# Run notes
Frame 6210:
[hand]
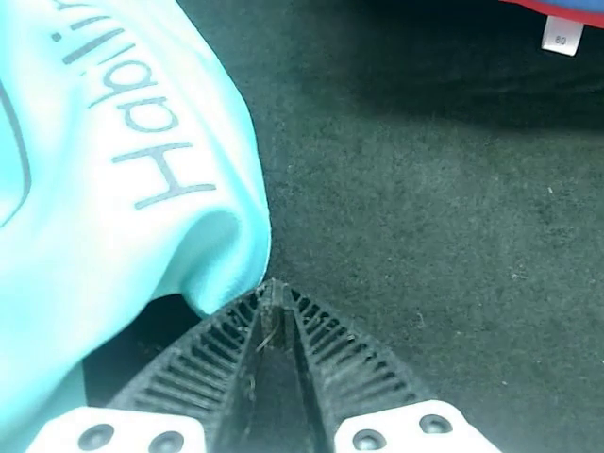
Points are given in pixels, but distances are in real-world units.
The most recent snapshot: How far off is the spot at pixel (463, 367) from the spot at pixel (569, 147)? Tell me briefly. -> I'd say 95 millimeters.
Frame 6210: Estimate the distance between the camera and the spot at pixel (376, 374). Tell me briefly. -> Looks like 91 millimeters.
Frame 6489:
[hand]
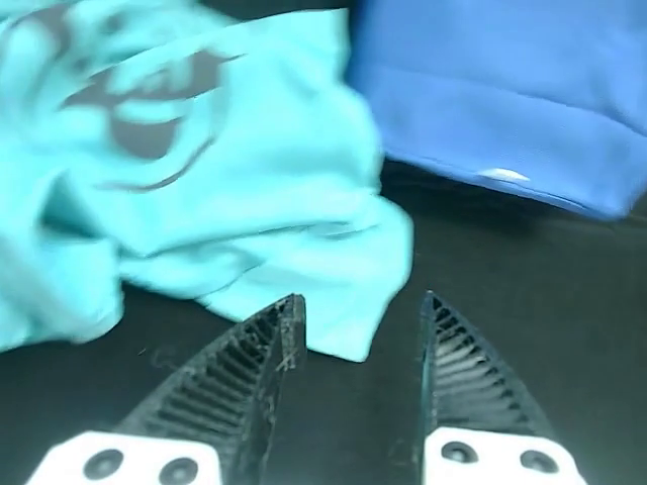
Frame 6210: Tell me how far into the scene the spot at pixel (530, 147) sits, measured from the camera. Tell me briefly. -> 168 millimeters from the camera.
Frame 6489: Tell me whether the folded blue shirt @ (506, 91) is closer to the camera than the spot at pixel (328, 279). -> yep
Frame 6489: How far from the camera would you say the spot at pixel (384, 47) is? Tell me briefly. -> Maybe 234 millimeters.
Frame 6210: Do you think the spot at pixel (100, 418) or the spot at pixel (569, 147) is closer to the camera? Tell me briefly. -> That would be the spot at pixel (100, 418).
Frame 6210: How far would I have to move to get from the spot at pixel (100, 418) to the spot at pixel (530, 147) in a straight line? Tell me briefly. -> roughly 168 millimeters
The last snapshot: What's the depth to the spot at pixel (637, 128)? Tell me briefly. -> The depth is 242 millimeters.
